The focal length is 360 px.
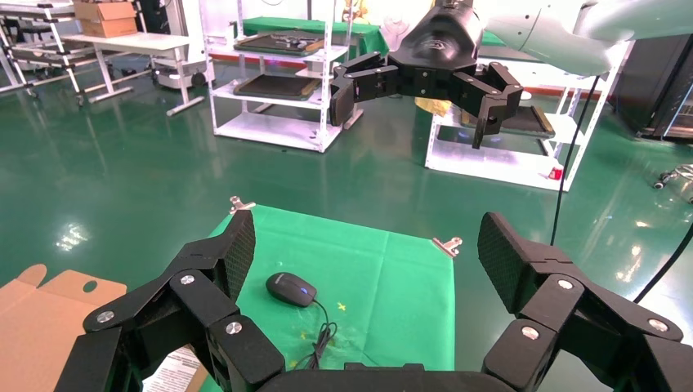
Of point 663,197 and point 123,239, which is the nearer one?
point 123,239

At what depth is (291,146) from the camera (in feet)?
8.96

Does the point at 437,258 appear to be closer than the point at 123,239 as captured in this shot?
Yes

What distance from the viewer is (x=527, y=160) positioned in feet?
8.78

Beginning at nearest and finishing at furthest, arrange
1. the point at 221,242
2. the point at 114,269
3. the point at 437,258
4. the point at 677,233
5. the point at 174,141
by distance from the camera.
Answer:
the point at 221,242 < the point at 437,258 < the point at 114,269 < the point at 677,233 < the point at 174,141

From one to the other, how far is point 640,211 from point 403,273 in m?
2.13

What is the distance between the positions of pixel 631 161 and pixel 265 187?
2767mm

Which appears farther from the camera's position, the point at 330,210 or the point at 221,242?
the point at 330,210

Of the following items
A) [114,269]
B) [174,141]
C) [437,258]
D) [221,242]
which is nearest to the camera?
[221,242]

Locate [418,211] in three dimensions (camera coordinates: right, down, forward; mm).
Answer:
(422, 68, 2105)

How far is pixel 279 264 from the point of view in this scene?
79.3 cm

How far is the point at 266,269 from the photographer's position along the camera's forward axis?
2.554 ft

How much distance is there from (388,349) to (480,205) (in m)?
1.74

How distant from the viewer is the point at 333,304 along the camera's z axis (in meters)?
0.71

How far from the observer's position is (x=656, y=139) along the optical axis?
10.259ft

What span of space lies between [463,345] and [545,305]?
1.46 m

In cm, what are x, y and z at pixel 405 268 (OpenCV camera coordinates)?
(13.2, 15.4, 80.5)

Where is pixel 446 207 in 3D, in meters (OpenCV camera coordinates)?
(0.602, 0.040, 2.161)

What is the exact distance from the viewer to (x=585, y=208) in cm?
214.6

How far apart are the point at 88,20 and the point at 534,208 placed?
3.80 m

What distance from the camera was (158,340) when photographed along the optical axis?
3.89 inches

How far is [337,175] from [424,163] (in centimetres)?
66.8

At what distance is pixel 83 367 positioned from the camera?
0.08 m
